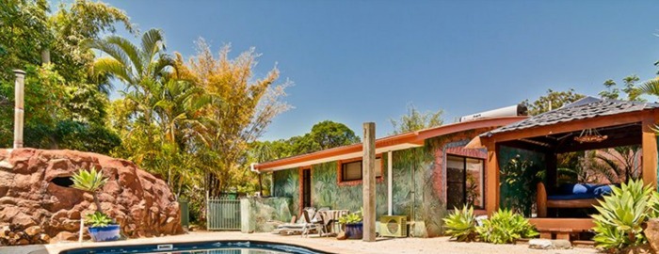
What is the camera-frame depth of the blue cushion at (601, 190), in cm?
898.4
